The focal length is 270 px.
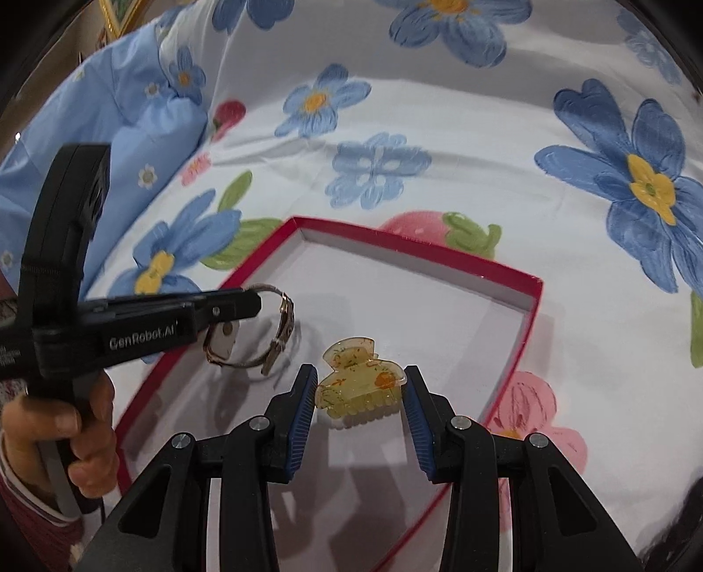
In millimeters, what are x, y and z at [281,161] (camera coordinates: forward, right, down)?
(306, -98, -181)

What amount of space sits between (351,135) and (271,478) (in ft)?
1.033

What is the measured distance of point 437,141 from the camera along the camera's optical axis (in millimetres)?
223

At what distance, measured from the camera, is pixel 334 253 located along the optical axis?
218mm

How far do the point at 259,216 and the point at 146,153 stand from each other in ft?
1.305

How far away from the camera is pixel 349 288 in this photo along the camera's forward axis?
193 millimetres

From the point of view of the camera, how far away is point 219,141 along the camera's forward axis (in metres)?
0.398

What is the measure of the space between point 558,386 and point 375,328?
0.116 m

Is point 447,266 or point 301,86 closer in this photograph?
point 447,266

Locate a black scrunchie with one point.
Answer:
(677,523)

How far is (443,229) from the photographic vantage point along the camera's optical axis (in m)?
0.182

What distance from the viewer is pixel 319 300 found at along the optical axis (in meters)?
0.195

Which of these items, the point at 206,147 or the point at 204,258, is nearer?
the point at 204,258

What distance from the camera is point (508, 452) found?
0.210ft

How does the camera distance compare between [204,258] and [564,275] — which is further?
[204,258]

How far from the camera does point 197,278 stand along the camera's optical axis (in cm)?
24.5

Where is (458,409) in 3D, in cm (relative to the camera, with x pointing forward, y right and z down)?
(12.3, 5.1, 5.4)

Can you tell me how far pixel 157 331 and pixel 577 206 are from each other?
0.918 feet

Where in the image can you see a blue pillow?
(110, 128)
